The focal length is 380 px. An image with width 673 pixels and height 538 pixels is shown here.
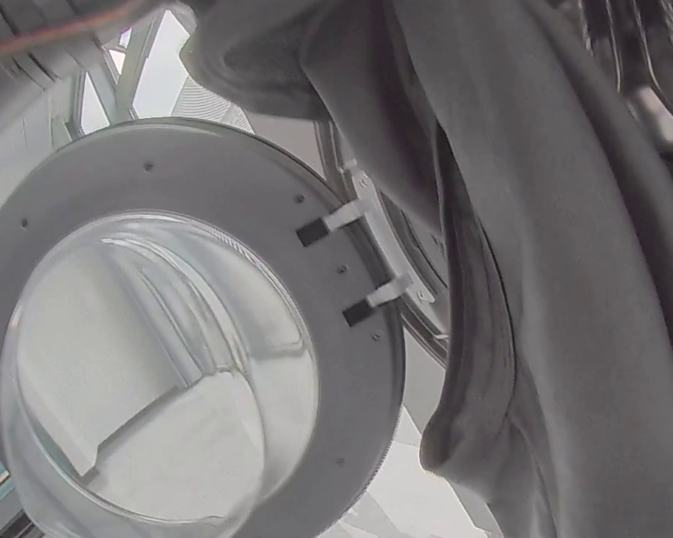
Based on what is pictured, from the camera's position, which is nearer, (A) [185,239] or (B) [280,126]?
(A) [185,239]

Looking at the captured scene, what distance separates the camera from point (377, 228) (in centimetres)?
35.3

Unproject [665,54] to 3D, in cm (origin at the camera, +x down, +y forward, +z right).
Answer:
(-26.3, 30.9, 33.7)

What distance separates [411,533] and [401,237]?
0.526 meters

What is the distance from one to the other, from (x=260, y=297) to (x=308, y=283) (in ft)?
0.137

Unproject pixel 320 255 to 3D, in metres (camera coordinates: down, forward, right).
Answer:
(-0.011, 0.323, -0.013)

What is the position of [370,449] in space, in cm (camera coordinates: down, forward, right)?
(16.9, 33.6, 2.7)

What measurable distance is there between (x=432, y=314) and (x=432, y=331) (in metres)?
0.020

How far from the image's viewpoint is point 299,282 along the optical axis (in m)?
0.325

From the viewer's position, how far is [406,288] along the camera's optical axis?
1.163 ft

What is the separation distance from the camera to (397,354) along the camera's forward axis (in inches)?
13.22

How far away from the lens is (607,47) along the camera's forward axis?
355 mm

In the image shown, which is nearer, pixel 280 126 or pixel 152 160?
pixel 152 160

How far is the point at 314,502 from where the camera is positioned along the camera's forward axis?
1.100ft

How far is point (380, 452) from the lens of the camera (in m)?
0.339

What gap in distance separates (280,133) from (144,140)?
131 mm

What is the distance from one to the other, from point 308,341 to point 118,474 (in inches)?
9.47

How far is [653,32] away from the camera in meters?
0.311

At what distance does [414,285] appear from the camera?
0.348 m

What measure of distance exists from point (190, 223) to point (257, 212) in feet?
0.185
